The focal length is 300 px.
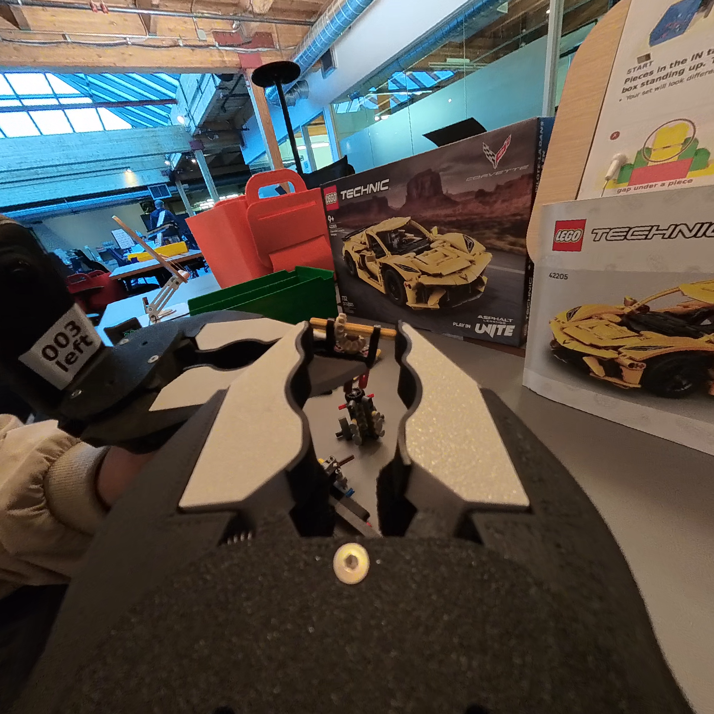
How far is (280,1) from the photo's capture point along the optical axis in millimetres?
3950

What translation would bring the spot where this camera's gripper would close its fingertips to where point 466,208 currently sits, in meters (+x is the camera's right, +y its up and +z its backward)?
(0.144, 0.179, -0.238)

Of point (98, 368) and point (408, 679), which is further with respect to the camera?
point (98, 368)

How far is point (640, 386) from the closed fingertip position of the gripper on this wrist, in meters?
0.265

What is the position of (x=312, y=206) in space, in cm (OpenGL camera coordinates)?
(-11.9, 40.4, -80.2)

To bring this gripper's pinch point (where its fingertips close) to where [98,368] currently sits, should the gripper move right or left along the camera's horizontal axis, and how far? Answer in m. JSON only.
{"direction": "left", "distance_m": 0.147}

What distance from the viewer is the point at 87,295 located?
2.558 meters

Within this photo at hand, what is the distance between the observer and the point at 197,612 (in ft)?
0.145

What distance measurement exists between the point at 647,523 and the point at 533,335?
0.177 metres

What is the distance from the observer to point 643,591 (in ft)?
0.565

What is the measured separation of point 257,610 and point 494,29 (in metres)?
4.938

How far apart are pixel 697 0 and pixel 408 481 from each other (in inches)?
16.38

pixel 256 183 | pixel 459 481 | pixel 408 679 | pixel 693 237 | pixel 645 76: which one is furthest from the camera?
pixel 256 183

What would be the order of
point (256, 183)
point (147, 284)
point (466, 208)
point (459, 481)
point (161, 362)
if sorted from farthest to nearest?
point (147, 284), point (256, 183), point (466, 208), point (161, 362), point (459, 481)

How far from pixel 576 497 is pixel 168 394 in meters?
0.160

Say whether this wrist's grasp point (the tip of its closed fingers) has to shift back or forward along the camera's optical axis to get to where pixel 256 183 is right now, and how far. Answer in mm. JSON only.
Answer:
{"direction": "forward", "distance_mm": 564}

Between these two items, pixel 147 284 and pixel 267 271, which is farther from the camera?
pixel 147 284

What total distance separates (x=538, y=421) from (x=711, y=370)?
0.407 feet

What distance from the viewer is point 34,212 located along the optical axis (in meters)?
4.588

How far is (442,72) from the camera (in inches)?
147.82

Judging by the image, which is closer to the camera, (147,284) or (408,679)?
(408,679)

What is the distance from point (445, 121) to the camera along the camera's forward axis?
12.653 ft

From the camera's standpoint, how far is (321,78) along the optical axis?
4909mm

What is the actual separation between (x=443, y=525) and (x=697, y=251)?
10.92 inches

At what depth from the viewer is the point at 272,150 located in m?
4.771

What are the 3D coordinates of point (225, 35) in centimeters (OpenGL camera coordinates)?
(-172.5, 420.6, -391.9)

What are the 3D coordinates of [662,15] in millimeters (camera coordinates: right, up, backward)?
(246, 275, -241)
